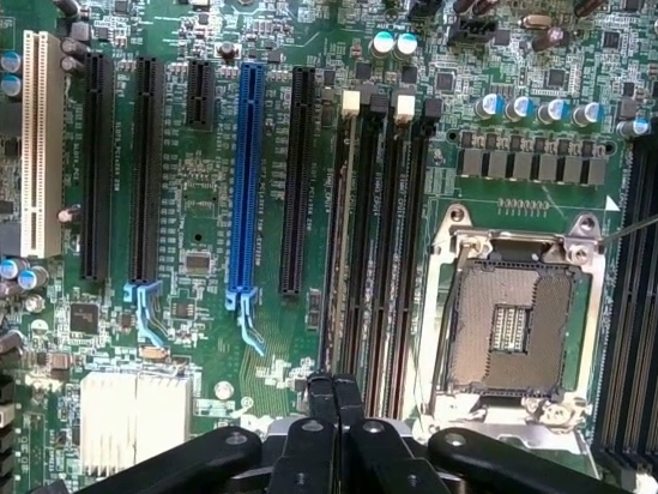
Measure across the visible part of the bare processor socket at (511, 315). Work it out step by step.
True size ≈ 8.1 cm
Edges: (503, 421), (518, 232)
Size in the image = √((518 - 503)² + (421 - 232)²) = 190 px
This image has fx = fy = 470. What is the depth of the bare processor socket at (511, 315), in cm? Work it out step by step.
Distance = focal length · true size / size in the image = 470 · 8.1 / 190 = 20.0 cm
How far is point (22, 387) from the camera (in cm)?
20.3
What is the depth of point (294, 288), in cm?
19.3
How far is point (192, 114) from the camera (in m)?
0.18
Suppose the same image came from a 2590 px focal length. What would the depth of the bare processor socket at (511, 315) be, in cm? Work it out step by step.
Distance = focal length · true size / size in the image = 2590 · 8.1 / 190 = 110.4 cm
